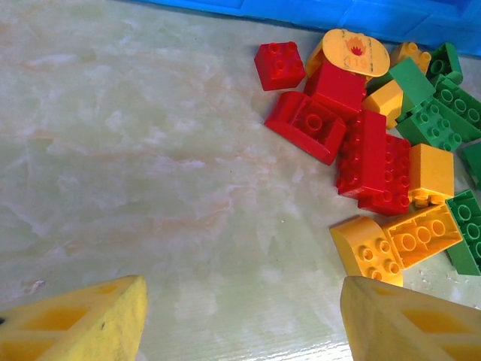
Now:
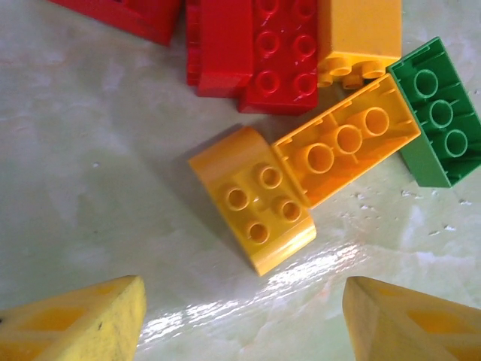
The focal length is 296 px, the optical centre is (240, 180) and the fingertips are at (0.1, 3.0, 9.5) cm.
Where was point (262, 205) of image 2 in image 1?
[377, 262]
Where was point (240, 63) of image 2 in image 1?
[378, 185]
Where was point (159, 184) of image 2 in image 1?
[313, 239]
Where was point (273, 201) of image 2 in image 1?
[383, 261]
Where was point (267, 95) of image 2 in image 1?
[384, 202]
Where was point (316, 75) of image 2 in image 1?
[408, 197]
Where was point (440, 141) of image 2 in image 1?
[473, 247]
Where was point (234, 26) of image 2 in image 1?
[376, 167]
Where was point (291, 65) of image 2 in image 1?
[396, 189]
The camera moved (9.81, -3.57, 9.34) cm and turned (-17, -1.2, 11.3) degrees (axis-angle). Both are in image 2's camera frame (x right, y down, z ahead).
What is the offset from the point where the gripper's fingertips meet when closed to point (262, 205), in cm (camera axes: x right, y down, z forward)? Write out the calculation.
Match in image 1: (377, 262)
Lens distortion: small
With the camera's turn undone = (377, 262) rotated by (17, 1.2, -11.3) degrees = (386, 145)
Disparity in x = 386 - 262 = 124 px
Pixels from centre = 386 - 240 = 146 px
Depth = (focal length * move right - pixels from centre * move ahead) / disparity = (296 * 9.81 - 146 * 9.34) / 124 = (2903.76 - 1363.64) / 124 = 1540.12 / 124 = 12.4 cm
Right of the camera = (x - centre x) * depth / focal length = (262 - 240) * 12.4 / 296 = 0.9 cm
Down from the camera = (y - centre y) * depth / focal length = (205 - 180) * 12.4 / 296 = 1.0 cm
From the fingertips = (right, down, depth) - fingertips = (0.9, 1.0, 12.4) - (0.1, 3.0, 9.5) = (0.8, -2.0, 2.9) cm
Would closing now pinch that exact spot? no
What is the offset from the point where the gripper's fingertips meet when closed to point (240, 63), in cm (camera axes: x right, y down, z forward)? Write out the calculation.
Match in image 1: (378, 185)
Lens distortion: small
With the camera's turn undone = (378, 185) rotated by (17, 1.2, -11.3) degrees = (383, 65)
Disparity in x = 383 - 240 = 143 px
Pixels from centre = 383 - 240 = 143 px
Depth = (focal length * move right - pixels from centre * move ahead) / disparity = (296 * 9.81 - 143 * 9.34) / 143 = (2903.76 - 1335.62) / 143 = 1568.14 / 143 = 11.0 cm
Right of the camera = (x - centre x) * depth / focal length = (240 - 240) * 11.0 / 296 = 0.0 cm
Down from the camera = (y - centre y) * depth / focal length = (63 - 180) * 11.0 / 296 = -4.3 cm
From the fingertips = (right, down, depth) - fingertips = (0.0, -4.3, 11.0) - (0.1, 3.0, 9.5) = (-0.1, -7.3, 1.5) cm
Would closing now pinch that exact spot? no
